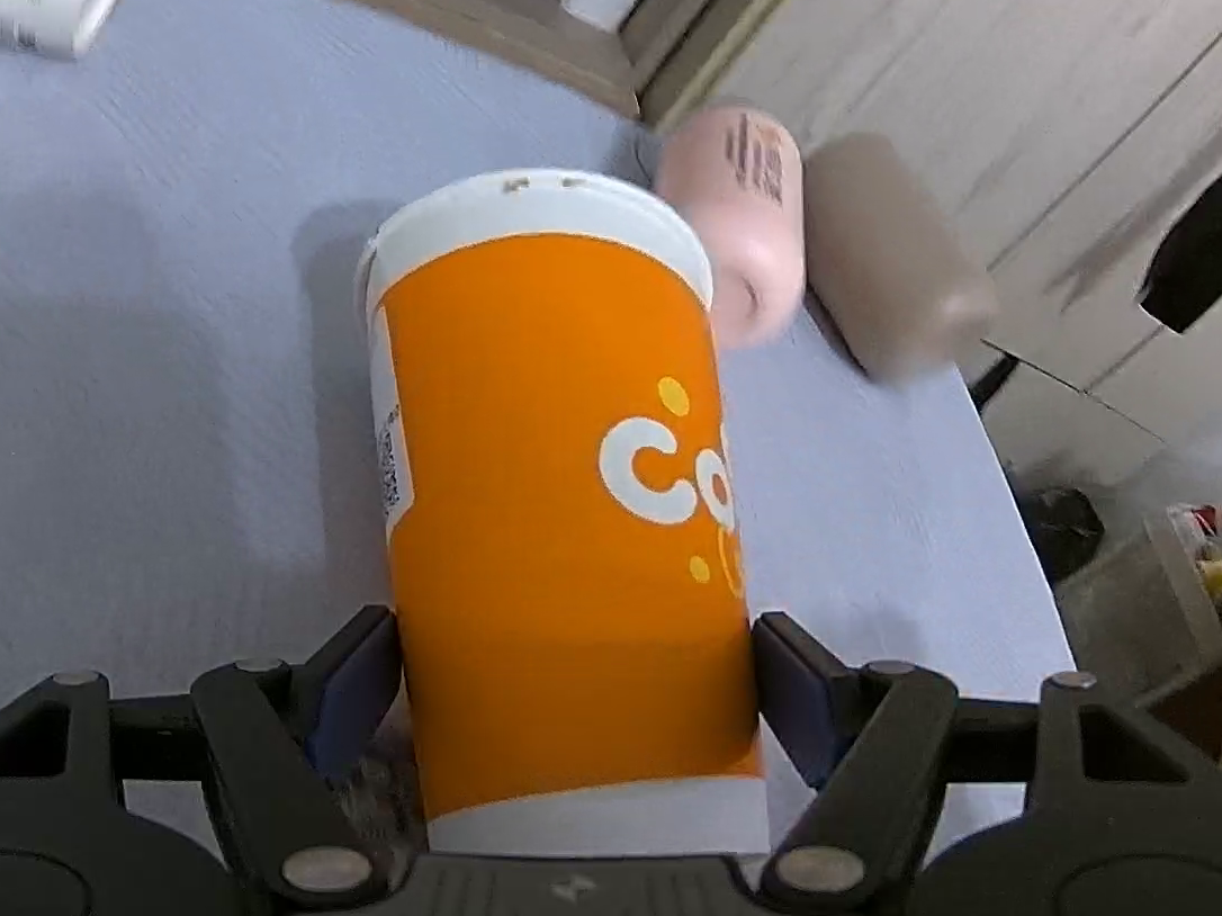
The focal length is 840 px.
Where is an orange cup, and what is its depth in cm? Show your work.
Pixel: (557, 467)
Edges: (388, 535), (734, 500)
Size in the image = √((734 - 388)² + (535 - 500)²) = 348 px
True size ≈ 6.0 cm
Distance = focal length × true size / size in the image = 840 × 6.0 / 348 = 14.5 cm
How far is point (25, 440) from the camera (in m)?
0.160
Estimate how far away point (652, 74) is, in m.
0.680
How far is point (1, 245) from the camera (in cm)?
18.0
